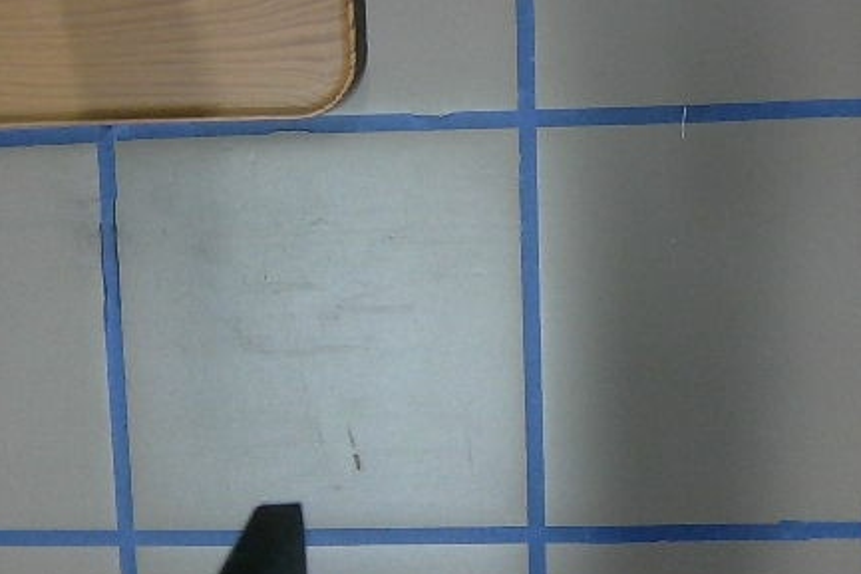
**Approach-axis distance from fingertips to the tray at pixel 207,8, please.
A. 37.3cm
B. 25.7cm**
A. 37.3cm

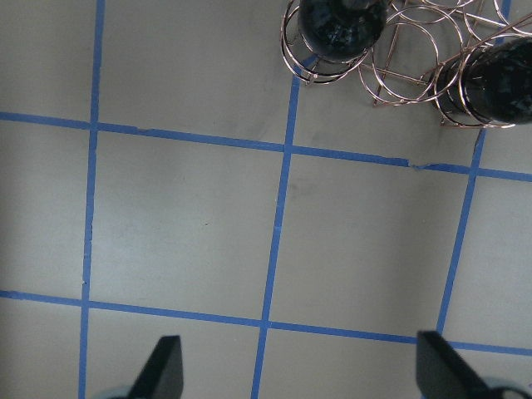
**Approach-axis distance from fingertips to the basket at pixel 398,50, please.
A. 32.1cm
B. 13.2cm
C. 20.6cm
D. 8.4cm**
A. 32.1cm

